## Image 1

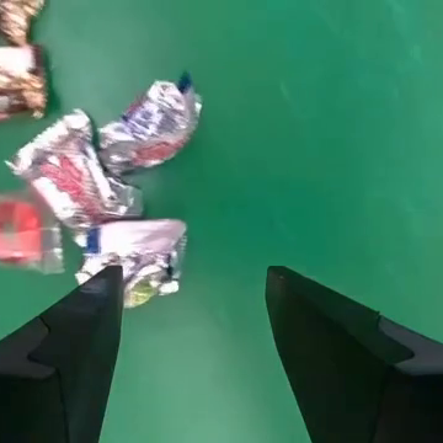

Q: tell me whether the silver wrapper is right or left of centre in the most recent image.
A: left
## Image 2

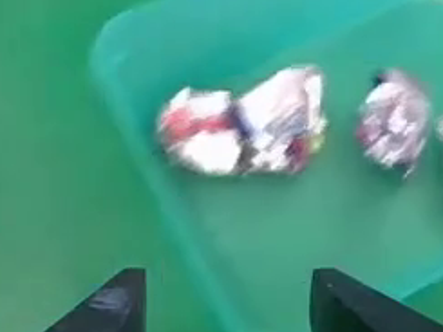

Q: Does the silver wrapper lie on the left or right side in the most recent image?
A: right
